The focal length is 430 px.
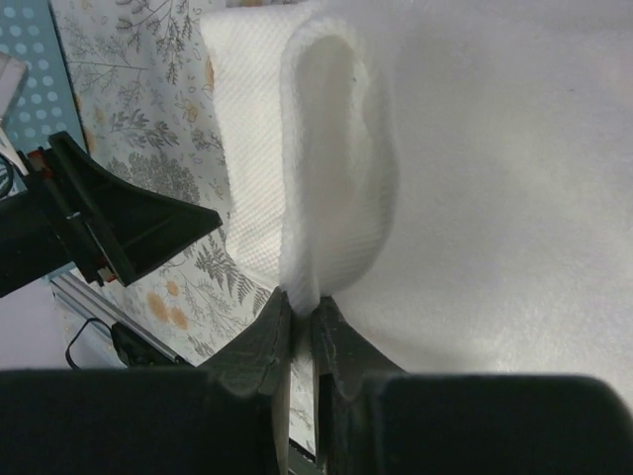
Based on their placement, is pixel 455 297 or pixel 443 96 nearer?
pixel 443 96

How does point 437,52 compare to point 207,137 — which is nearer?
point 437,52

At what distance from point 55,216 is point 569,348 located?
0.303 meters

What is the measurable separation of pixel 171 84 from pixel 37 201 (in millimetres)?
145

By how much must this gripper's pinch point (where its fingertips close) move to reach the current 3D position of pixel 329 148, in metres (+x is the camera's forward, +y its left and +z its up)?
(-0.002, -0.009, 0.049)

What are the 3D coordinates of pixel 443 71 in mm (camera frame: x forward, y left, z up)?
(210, -62, 81)

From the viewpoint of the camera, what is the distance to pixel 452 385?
1.30 inches

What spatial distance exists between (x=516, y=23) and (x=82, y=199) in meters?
0.253

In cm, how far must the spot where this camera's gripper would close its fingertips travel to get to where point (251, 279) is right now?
20.0

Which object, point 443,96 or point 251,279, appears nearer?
point 443,96

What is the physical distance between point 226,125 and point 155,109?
10.6 centimetres

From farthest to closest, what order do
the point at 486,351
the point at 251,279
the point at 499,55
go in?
the point at 251,279
the point at 486,351
the point at 499,55

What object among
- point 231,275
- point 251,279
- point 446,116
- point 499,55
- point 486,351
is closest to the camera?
point 499,55

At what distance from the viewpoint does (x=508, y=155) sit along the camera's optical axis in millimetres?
208

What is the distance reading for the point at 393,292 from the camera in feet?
0.866

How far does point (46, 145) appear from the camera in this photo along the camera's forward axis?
0.425 metres

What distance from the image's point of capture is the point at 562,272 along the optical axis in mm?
213

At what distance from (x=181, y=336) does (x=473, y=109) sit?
407mm

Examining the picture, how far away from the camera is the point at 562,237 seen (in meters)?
0.207

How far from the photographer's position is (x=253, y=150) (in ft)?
0.980

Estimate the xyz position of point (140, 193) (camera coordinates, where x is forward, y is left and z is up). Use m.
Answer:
(0.287, 0.119, 0.030)

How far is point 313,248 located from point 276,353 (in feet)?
0.174

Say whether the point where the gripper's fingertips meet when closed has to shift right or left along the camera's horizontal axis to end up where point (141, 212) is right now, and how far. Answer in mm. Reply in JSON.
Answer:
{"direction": "left", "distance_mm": 114}

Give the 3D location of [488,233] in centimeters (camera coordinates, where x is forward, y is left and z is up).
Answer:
(22.7, -9.0, 0.2)

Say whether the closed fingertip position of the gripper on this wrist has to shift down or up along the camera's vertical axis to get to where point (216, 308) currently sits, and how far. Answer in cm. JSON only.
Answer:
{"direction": "down", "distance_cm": 5.2}

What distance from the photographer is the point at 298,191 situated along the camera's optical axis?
13.2cm

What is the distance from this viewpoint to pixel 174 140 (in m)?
0.370
